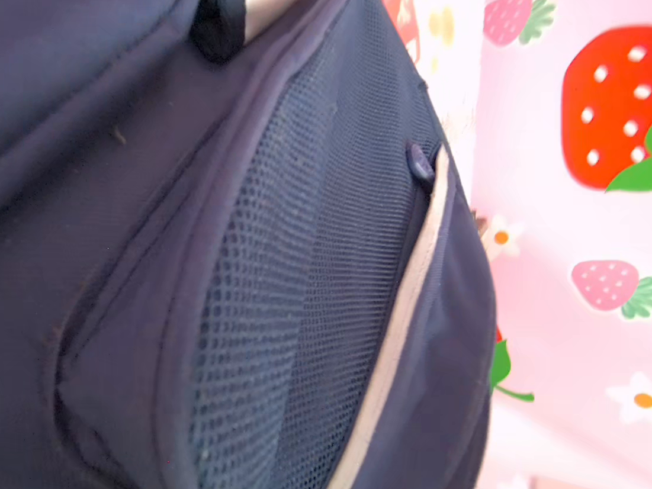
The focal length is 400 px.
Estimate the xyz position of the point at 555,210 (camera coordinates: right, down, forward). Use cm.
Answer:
(29.8, -3.6, 63.7)

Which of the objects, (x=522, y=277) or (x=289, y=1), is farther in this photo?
(x=522, y=277)

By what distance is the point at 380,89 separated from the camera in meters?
0.185

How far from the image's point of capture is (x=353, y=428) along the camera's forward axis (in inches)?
5.10

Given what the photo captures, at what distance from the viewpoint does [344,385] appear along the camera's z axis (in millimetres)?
132

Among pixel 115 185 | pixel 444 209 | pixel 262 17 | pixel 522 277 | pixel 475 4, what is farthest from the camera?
pixel 522 277

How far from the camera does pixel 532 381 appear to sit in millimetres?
658

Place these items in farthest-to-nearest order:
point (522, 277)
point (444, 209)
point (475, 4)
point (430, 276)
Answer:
point (522, 277)
point (475, 4)
point (444, 209)
point (430, 276)

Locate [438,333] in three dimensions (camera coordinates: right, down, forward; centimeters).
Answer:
(4.8, 3.9, 19.1)

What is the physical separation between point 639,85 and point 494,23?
0.629ft

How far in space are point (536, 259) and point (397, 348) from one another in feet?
1.845

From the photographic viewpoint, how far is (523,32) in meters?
0.652

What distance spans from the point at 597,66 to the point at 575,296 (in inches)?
10.71

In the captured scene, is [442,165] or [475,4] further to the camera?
[475,4]

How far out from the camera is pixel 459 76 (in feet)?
1.857

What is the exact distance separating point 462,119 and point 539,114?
0.126 meters

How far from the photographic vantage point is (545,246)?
645 millimetres

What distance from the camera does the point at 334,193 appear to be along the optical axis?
0.468 feet

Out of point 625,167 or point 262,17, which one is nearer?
point 262,17

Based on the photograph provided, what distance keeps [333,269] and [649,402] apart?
62.9 cm

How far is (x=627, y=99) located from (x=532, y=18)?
0.156 m

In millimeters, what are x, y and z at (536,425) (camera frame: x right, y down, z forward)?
(304, 259, 657)

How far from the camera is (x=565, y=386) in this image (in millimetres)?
637
